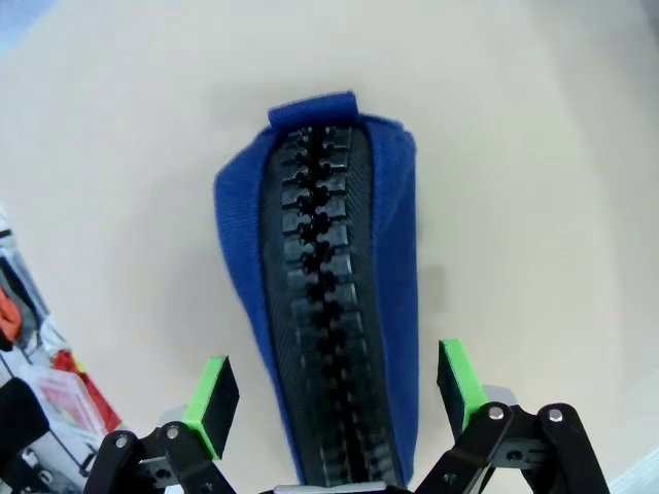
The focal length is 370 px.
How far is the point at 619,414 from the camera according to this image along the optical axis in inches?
9.53

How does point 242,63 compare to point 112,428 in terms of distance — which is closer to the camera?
point 242,63

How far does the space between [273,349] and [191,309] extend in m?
0.114

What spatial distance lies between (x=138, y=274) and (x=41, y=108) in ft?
0.425

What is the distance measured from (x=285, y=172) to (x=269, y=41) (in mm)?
107

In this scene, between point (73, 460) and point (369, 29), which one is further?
point (73, 460)

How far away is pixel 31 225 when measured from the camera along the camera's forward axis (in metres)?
0.194

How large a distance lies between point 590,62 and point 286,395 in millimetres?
249

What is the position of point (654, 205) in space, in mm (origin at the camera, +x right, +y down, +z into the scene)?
(231, -34, 194)

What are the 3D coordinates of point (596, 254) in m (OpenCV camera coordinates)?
(0.174, 0.001, 0.203)

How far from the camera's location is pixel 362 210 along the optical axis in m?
0.108

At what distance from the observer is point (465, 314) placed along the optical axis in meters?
0.210

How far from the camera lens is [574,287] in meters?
0.208

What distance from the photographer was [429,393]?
0.736ft

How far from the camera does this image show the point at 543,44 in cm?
17.1

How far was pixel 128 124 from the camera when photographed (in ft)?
0.592

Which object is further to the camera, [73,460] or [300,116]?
[73,460]
